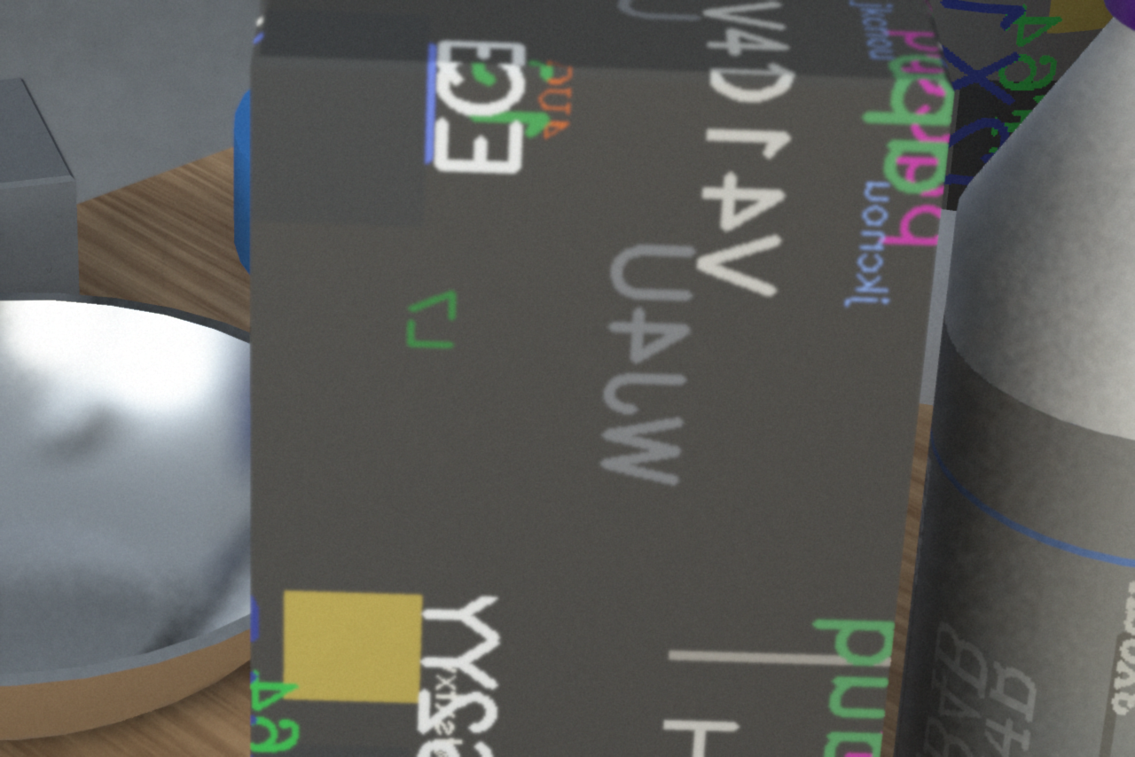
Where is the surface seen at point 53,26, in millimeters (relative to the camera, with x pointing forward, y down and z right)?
(2975, -309, -451)

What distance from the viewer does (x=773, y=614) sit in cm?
35.8

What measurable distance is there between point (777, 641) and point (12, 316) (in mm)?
252

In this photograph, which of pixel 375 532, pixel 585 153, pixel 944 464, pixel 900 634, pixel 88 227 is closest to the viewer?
pixel 585 153

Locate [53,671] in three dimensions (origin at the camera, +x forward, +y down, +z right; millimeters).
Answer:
(484, 42, -73)

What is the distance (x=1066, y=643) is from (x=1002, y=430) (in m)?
0.031

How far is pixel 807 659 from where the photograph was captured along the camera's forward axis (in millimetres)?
361

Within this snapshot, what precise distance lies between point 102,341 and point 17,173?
3.6 centimetres

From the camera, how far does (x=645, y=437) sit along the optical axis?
0.347m

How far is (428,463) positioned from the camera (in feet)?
1.141

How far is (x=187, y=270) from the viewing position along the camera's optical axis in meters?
0.655

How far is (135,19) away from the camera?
9.831 ft

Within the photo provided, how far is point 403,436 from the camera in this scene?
0.346m

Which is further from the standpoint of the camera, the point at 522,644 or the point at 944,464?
the point at 944,464

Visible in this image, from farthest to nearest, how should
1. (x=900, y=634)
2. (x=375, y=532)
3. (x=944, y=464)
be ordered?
(x=900, y=634) > (x=944, y=464) > (x=375, y=532)

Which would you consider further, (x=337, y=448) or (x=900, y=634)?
(x=900, y=634)

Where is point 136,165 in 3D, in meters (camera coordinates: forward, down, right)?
(2.743, -0.173, -0.348)

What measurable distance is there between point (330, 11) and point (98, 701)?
0.592 ft

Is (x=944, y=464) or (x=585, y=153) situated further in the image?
(x=944, y=464)

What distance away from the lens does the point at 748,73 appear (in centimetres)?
32.8

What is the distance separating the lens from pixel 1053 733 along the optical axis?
1.510 ft

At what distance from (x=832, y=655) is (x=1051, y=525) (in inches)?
3.69

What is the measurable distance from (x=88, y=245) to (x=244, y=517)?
12.1 centimetres
